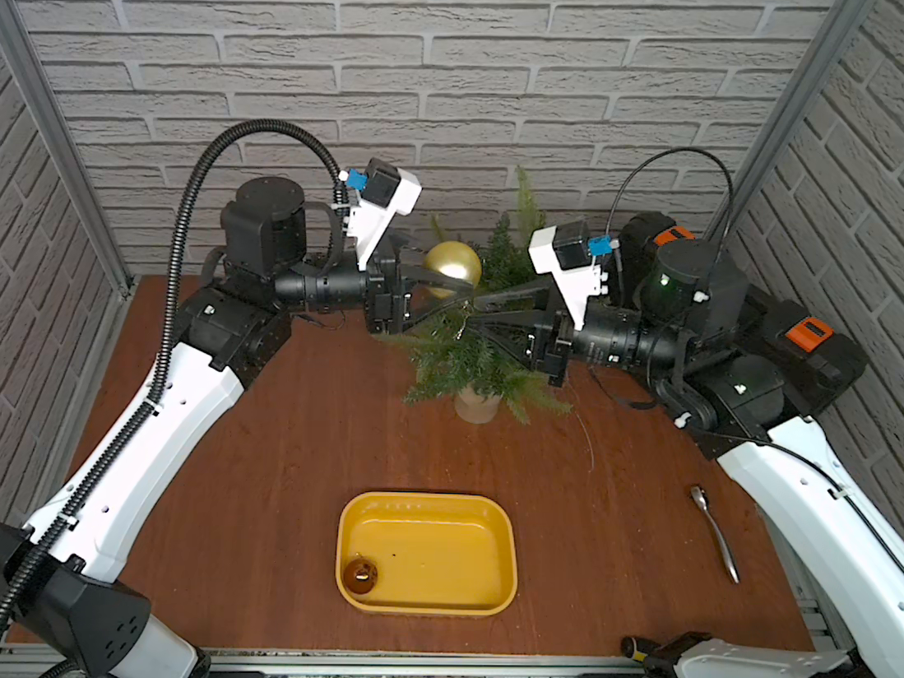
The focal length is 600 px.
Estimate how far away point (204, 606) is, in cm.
83.6
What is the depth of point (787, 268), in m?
0.987
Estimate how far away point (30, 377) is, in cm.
95.0
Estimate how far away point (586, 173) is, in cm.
107.8
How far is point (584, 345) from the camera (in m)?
0.544
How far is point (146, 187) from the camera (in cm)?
109.5
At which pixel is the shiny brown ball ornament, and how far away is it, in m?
(360, 575), 0.822 m
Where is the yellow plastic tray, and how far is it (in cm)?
(433, 554), 87.8 cm
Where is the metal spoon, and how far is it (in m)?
(734, 573), 0.853 m
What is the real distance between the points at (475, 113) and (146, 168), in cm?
58.8
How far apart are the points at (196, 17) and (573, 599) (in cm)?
100.2
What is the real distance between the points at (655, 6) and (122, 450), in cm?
91.2
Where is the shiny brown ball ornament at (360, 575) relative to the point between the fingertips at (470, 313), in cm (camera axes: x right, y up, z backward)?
-11.7, -35.1, -22.2
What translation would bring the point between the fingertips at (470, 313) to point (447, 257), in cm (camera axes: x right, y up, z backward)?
-2.6, 5.2, 2.3
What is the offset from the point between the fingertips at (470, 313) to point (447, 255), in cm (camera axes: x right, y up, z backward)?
-2.7, 5.5, 2.4
